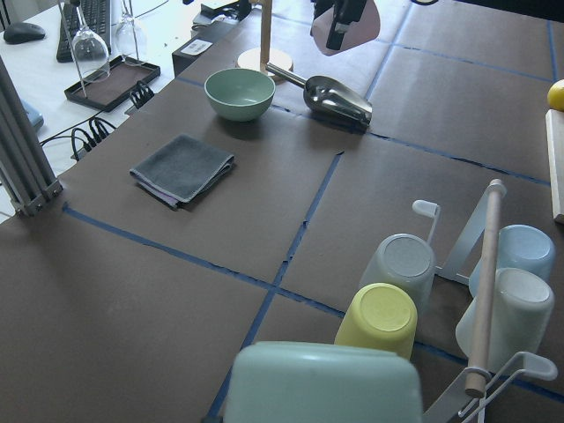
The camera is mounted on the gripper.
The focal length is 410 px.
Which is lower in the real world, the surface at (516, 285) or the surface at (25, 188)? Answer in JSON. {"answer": "surface at (25, 188)"}
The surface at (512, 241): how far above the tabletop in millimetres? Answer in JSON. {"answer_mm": 130}
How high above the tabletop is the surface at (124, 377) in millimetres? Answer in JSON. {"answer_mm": 0}
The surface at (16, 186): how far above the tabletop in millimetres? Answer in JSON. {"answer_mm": 76}
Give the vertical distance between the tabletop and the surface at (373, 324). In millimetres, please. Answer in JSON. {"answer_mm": 133}
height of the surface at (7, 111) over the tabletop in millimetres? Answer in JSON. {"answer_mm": 172}
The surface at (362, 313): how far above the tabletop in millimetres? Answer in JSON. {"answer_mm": 132}
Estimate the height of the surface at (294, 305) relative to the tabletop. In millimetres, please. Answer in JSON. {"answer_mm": 0}
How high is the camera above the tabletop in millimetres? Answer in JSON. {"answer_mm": 475}
